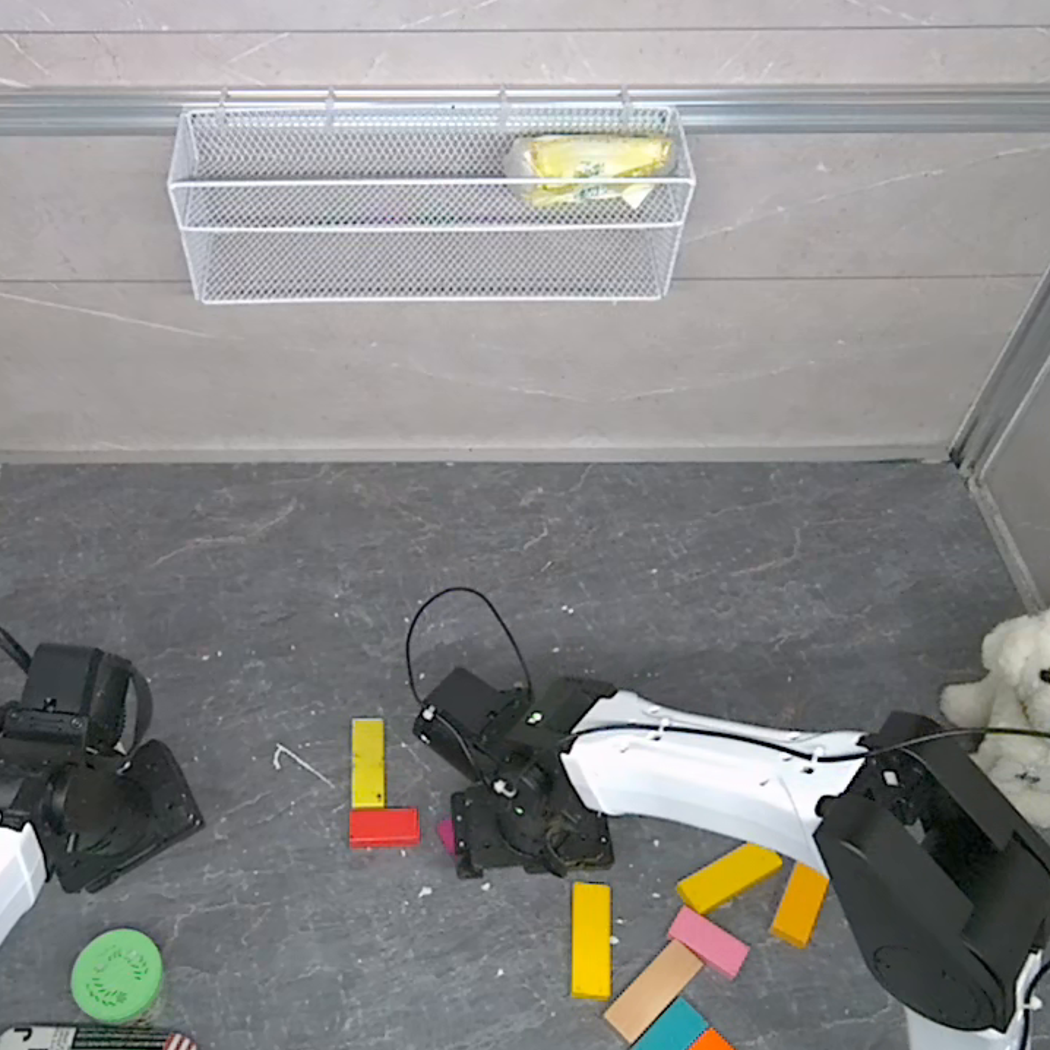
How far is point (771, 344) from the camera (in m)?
1.15
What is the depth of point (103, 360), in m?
1.17
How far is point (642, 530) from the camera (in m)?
1.17
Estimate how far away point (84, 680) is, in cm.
64.0
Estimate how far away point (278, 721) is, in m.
1.02
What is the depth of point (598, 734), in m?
0.63
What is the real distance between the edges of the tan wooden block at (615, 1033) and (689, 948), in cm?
9.1
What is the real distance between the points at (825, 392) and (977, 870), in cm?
79.3
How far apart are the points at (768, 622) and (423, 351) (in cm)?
46.0
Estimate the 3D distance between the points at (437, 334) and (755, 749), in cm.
68.1
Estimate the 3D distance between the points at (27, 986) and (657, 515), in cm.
77.1
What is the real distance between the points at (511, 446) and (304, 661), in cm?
38.2
